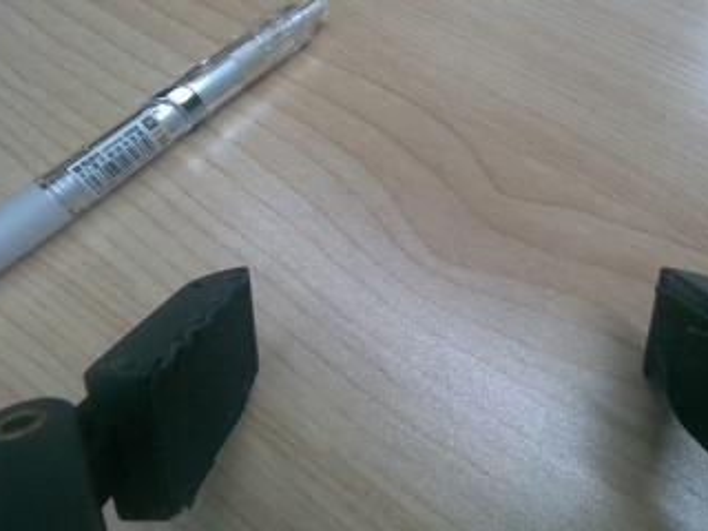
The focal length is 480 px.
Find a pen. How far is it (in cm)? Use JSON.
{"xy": [21, 224], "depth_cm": 11.0}
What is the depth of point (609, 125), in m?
0.134
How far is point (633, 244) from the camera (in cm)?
11.5
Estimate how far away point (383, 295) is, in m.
0.110
